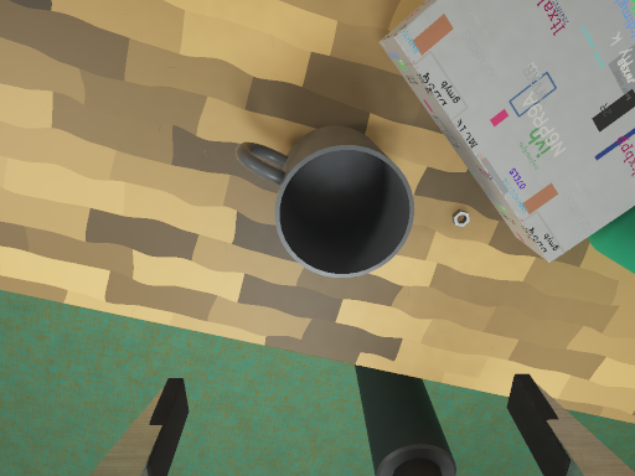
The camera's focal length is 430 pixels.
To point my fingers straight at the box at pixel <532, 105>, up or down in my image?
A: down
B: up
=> B
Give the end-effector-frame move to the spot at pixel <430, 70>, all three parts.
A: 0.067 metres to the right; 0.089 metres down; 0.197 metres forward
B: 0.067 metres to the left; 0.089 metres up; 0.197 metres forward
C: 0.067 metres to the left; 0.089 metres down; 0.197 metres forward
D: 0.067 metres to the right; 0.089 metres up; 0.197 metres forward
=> D
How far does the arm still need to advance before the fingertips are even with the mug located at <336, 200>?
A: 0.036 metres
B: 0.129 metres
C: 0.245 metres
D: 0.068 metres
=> C
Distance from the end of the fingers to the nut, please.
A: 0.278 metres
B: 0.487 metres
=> A
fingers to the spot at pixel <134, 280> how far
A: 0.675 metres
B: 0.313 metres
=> B
